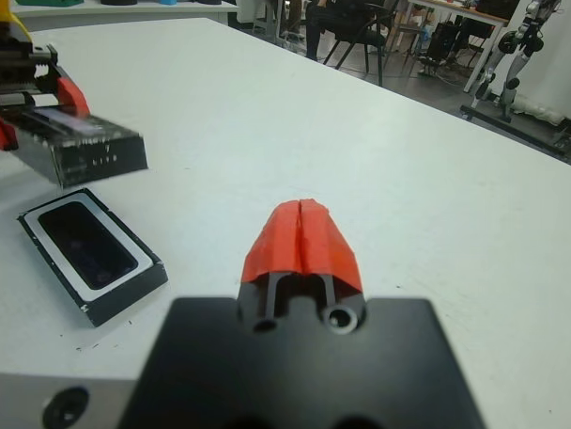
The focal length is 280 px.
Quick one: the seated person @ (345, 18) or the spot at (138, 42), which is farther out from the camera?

The seated person @ (345, 18).

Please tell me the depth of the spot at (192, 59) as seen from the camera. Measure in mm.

582 millimeters.

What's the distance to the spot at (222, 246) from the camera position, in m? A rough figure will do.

0.23 meters.

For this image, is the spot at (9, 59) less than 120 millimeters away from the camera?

No.

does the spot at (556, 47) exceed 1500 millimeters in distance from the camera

Yes.

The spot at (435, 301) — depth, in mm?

210 millimeters.

